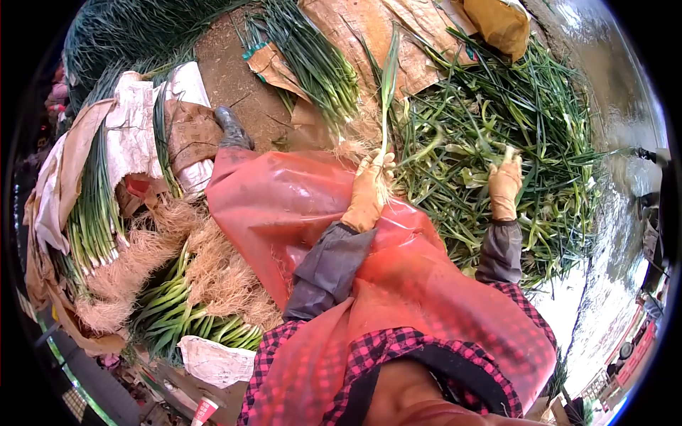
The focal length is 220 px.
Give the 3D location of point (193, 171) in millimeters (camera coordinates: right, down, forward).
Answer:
(-477, -141, 562)

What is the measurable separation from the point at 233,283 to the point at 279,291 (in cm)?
11.6

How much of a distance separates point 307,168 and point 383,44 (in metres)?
0.525

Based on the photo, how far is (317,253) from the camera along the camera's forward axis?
13.59 inches

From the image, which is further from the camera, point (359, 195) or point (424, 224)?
point (424, 224)

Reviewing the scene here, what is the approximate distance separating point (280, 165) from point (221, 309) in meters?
0.340

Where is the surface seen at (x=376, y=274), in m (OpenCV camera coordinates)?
(0.057, 0.102, 0.373)

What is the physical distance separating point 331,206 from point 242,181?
0.188 m

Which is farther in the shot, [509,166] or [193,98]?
[193,98]

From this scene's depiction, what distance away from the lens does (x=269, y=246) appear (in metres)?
0.411

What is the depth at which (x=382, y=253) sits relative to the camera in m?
0.390

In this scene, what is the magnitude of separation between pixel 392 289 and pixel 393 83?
48.6 cm

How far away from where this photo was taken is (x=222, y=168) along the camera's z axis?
18.18 inches

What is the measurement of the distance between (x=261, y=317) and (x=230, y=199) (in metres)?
0.297

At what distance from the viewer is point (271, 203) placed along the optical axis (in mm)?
392

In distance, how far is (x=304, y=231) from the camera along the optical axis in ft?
1.303

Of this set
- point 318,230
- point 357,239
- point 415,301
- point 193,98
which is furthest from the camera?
point 193,98

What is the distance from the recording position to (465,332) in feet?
0.666

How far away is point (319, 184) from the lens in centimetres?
41.5

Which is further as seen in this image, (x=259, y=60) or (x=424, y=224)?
(x=259, y=60)

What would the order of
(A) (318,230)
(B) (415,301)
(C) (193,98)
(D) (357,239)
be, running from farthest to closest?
(C) (193,98)
(A) (318,230)
(D) (357,239)
(B) (415,301)

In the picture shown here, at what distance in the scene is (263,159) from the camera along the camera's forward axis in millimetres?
426

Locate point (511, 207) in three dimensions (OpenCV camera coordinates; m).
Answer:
(0.339, -0.018, 0.343)
